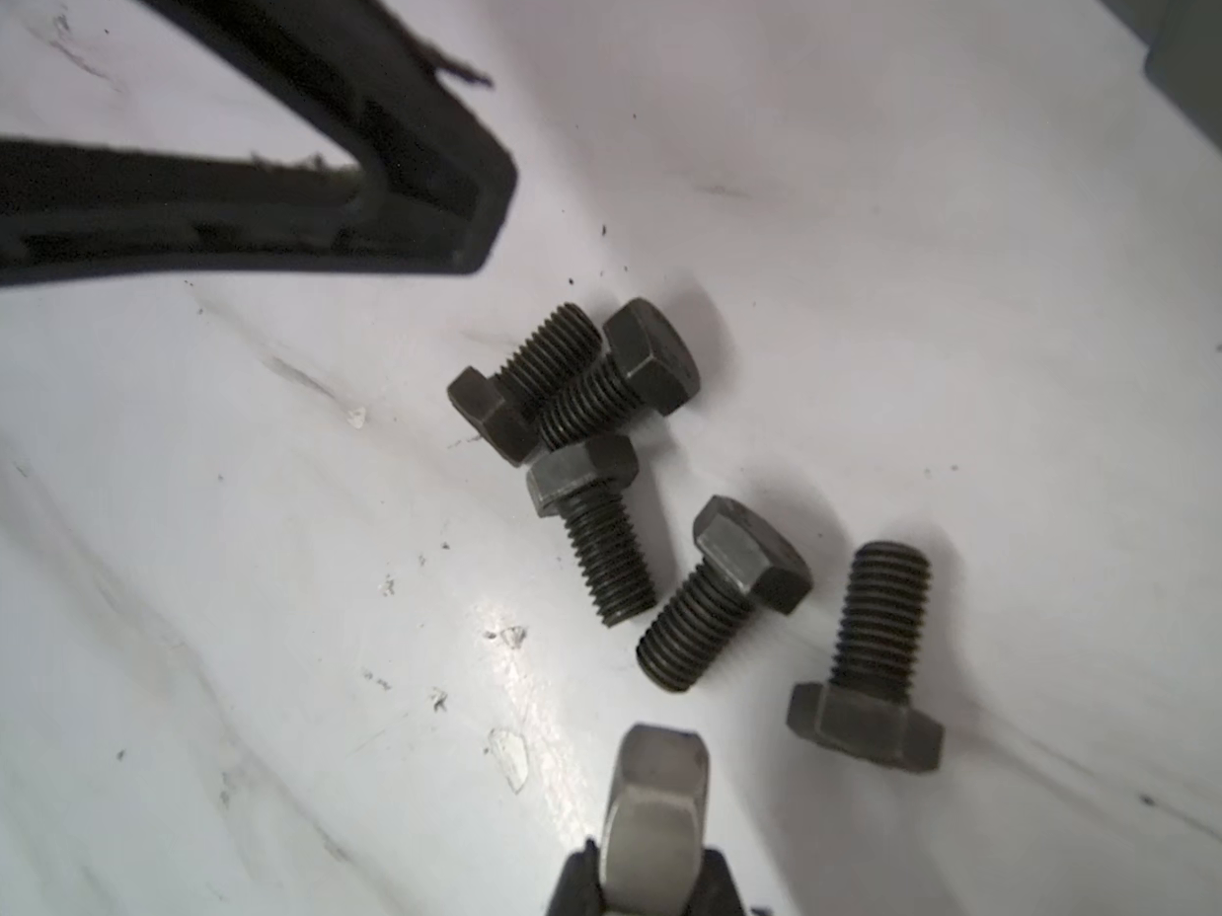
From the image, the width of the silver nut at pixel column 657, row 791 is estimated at 12 mm.
